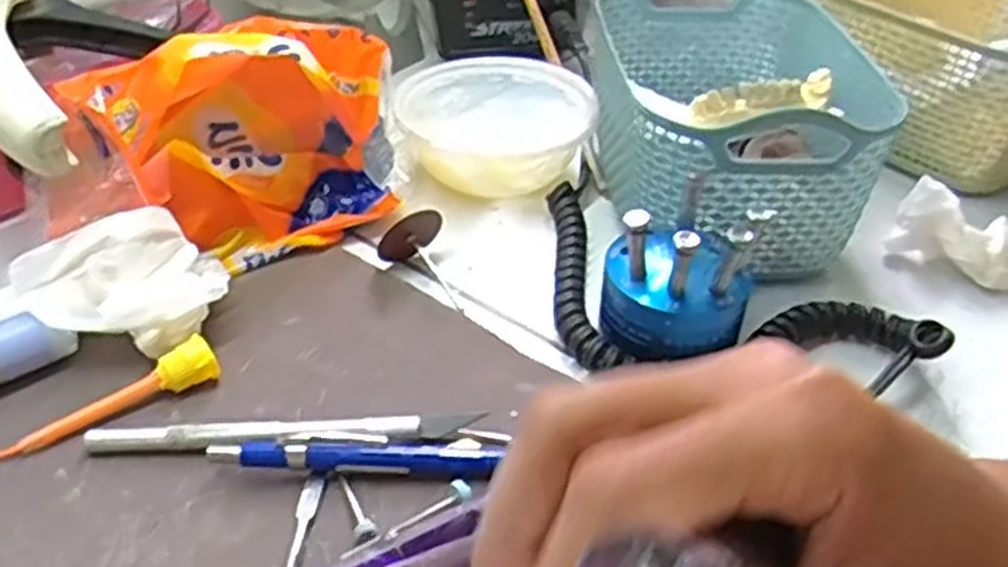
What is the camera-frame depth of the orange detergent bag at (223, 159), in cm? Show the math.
Edge pixels: (50, 204), (399, 202)
Actual span across the view ≈ 15.4 cm
Span in pixels = √((399 - 50)² + (204 - 202)²) = 349 px
Focal length ≈ 900 px
Depth = focal length · actual span / span in pixels = 900 · 15.4 / 349 = 39.7 cm
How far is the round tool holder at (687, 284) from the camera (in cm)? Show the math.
Edge pixels: (601, 284), (753, 284)
Actual span across the view ≈ 6.0 cm
Span in pixels = 753 - 601 = 152 px
Depth = focal length · actual span / span in pixels = 900 · 6.0 / 152 = 35.5 cm
